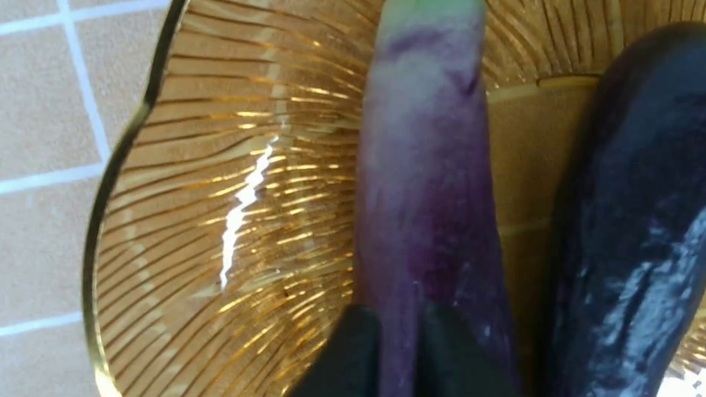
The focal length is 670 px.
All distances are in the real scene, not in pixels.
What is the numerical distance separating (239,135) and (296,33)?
2.9cm

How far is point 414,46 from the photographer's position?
0.13 m

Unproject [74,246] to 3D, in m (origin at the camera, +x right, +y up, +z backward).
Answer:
(-0.076, -0.013, -0.190)

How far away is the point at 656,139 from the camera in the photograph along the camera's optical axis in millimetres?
159

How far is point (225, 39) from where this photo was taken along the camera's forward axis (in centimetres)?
15.2

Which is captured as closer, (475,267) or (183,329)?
(475,267)

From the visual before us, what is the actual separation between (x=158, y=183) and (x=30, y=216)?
0.172 ft

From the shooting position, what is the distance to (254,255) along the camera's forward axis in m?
0.19

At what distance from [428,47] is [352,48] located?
0.05m

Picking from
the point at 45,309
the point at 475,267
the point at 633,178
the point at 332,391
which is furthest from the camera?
the point at 45,309

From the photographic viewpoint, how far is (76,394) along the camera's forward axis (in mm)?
200

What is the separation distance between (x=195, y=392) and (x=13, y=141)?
0.266 ft

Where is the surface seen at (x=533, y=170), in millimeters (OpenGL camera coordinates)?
(53, 8, -194)

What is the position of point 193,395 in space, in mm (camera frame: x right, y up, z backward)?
(-41, -50, -176)

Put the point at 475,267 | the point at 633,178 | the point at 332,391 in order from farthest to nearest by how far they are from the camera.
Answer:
the point at 633,178 → the point at 475,267 → the point at 332,391

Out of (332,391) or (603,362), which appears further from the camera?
(603,362)

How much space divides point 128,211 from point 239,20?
49 millimetres

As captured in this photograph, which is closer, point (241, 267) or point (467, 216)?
point (467, 216)

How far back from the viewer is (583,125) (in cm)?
17.8

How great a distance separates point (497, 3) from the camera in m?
0.18

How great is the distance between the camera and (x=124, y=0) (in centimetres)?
17.7

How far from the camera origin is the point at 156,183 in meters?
0.16

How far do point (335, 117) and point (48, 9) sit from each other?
78 mm
